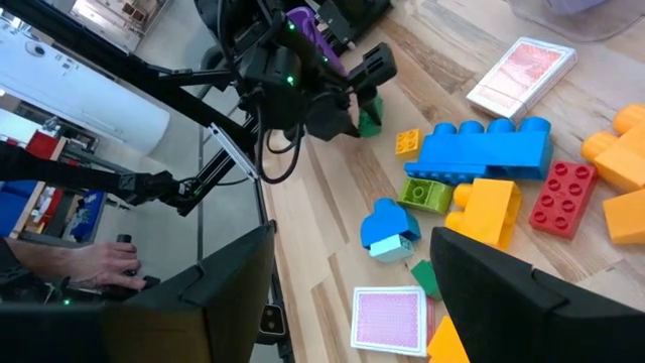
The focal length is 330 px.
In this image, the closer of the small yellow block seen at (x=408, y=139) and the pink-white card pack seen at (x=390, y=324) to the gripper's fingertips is the pink-white card pack.
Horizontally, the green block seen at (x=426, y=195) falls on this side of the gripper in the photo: right
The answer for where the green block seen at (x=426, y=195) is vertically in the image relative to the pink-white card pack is up.
